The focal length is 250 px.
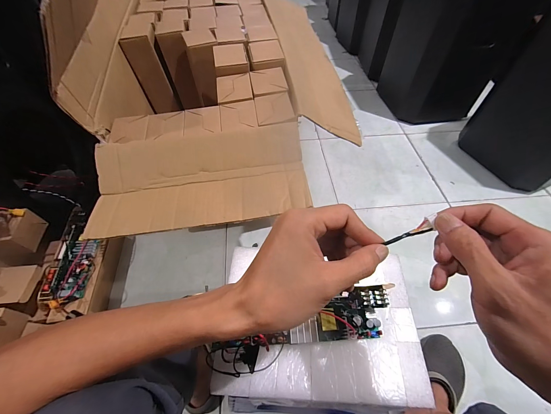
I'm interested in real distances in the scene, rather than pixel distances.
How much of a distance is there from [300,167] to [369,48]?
1314mm

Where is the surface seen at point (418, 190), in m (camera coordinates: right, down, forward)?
(0.527, -0.059, 0.917)

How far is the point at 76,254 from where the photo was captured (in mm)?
664

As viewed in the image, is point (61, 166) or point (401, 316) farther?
point (61, 166)

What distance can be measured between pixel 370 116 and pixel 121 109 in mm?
1038

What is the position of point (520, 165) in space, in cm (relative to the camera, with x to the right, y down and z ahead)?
(89.4, -15.0, 90.6)

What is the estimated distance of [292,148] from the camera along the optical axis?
19.57 inches

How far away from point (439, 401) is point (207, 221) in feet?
1.88

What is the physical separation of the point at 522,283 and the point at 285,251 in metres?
0.15

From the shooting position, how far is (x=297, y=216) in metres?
0.18

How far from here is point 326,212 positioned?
18.6 centimetres

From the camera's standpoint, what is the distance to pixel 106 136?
51.6 cm

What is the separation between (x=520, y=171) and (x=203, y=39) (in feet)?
3.76

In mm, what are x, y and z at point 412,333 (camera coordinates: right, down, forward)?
(197, 182, 359)

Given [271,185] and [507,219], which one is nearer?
[507,219]

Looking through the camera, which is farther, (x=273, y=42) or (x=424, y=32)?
(x=424, y=32)

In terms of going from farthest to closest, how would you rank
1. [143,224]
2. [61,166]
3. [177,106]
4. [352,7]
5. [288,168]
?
[352,7]
[61,166]
[177,106]
[288,168]
[143,224]

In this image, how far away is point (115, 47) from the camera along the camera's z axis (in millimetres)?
648

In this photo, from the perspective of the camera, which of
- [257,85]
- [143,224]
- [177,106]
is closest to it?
[143,224]

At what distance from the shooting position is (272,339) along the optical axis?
34.6 cm

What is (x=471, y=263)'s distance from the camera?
0.17 m

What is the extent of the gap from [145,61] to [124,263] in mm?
590

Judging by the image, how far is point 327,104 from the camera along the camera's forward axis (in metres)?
0.61
